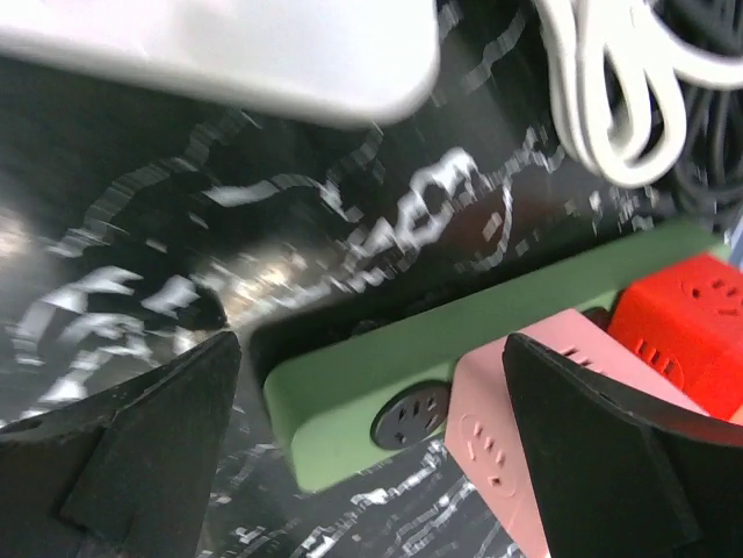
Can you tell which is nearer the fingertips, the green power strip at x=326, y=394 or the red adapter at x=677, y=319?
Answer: the green power strip
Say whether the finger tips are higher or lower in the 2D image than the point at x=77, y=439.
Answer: higher
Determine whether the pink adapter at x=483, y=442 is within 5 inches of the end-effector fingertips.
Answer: yes
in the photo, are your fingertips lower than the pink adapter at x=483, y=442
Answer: no
